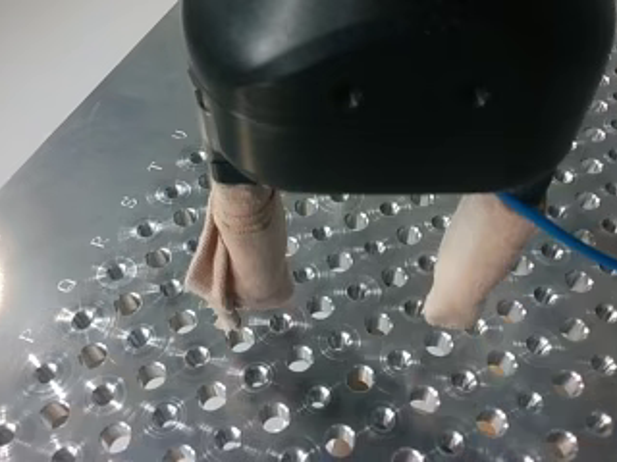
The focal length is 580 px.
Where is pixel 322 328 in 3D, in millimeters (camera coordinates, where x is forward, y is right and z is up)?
(188, 5, -32)

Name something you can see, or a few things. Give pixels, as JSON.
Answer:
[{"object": "cable", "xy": [612, 264]}]

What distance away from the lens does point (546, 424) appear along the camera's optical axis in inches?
6.58

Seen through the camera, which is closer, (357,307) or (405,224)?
(357,307)

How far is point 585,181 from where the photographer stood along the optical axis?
229 millimetres

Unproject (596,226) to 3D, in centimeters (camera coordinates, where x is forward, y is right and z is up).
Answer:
(21.4, 10.7, 0.2)

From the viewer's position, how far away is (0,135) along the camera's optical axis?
0.249 m

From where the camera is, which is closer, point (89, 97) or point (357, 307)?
point (357, 307)

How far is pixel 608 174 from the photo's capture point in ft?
0.760

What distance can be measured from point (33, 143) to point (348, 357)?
159 mm

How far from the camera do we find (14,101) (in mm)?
263

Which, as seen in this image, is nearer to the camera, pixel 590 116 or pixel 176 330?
pixel 176 330

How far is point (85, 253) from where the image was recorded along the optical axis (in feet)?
0.685

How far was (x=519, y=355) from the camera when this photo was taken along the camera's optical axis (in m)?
0.181

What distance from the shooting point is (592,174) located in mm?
231

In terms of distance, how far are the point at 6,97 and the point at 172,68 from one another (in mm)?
72

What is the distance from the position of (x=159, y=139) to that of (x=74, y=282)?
73 mm

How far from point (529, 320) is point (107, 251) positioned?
14.6 centimetres
